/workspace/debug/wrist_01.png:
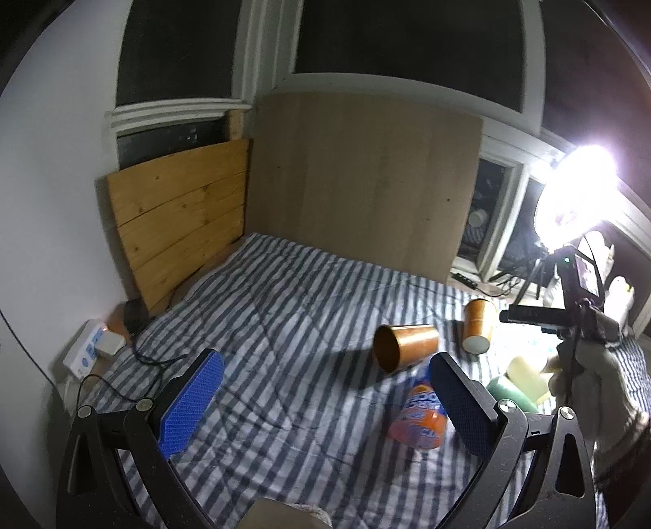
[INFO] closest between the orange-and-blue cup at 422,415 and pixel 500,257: the orange-and-blue cup at 422,415
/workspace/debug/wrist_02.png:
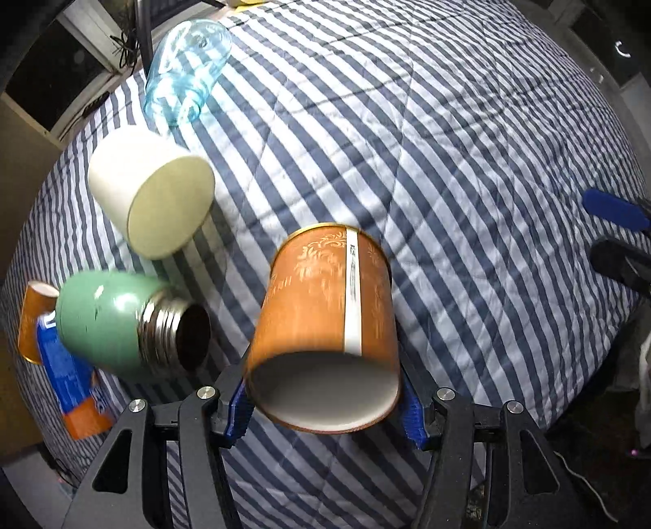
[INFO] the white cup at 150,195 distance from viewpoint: 11 centimeters
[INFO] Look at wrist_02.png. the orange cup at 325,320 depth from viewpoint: 8 centimeters
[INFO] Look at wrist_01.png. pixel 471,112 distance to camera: 40 centimeters
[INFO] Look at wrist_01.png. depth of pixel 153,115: 33 centimeters
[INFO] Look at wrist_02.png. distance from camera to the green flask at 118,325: 10 centimeters
